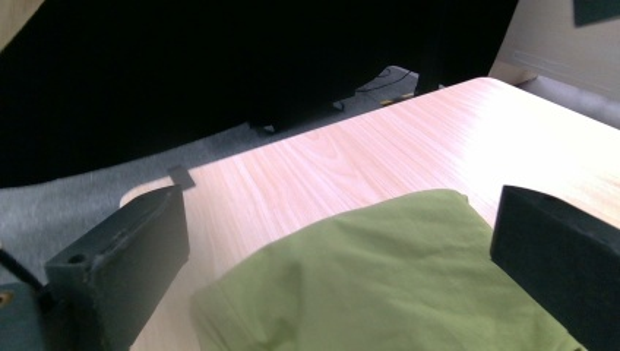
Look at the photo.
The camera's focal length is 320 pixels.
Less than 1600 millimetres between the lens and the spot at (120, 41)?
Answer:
yes
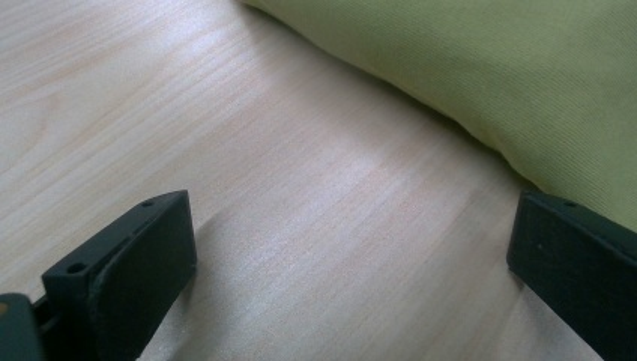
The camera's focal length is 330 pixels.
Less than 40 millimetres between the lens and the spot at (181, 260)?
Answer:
no
